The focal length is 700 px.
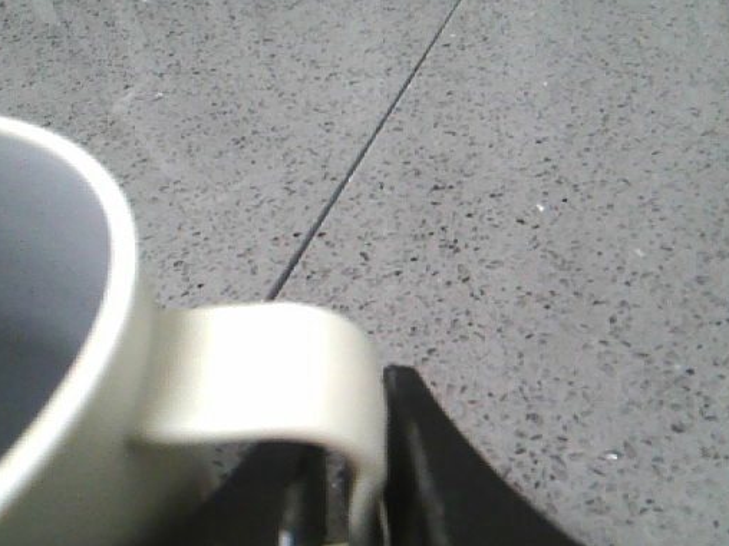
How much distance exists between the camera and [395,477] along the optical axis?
0.102 m

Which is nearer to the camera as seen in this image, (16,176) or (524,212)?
(16,176)

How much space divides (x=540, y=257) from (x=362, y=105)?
0.098m

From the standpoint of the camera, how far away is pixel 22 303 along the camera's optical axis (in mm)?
110

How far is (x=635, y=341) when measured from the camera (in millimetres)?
180

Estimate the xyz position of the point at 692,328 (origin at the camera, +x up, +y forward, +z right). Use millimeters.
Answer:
(-14, 182, 82)

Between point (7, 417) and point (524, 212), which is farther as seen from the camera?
point (524, 212)

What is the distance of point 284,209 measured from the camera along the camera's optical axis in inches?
8.74

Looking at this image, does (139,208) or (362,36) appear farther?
(362,36)

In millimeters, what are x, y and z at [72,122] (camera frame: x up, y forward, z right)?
(58, 267, -112)

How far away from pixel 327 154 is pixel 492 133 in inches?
2.28

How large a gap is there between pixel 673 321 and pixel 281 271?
0.344 feet

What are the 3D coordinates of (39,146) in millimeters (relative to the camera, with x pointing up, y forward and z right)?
(15, 86, -40)

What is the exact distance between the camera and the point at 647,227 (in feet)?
0.683

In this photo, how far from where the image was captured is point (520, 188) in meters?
0.223

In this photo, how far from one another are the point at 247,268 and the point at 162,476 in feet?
0.422

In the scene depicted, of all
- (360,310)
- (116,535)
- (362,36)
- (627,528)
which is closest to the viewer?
(116,535)

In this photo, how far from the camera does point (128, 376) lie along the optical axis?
0.068m

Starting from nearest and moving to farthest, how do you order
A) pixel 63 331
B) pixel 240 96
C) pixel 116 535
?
1. pixel 116 535
2. pixel 63 331
3. pixel 240 96

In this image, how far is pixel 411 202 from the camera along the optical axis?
222 millimetres

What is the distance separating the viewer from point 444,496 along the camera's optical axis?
0.259 feet

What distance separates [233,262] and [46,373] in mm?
89

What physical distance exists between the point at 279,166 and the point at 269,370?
0.173 meters
